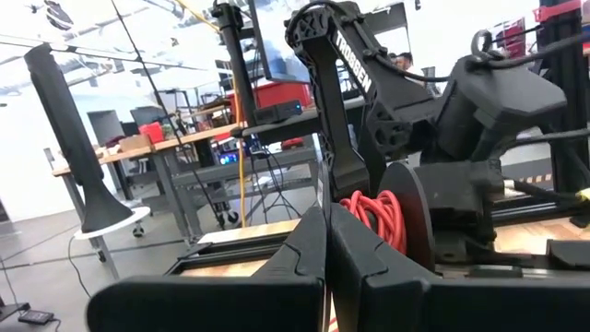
- camera to the spot at pixel (480, 57) distance pls
1) 1.0 m 2) 0.2 m 3) 0.5 m 4) 1.9 m
- 2)
- Based on this photo, what's the distance between the spot at pixel (3, 96) and the spot at pixel (480, 57)?
1) 6.1 m 2) 8.7 m
- 1)
- For this image, determine the depth of the spot at pixel (26, 92).
1) 4.4 m 2) 7.1 m
- 1)
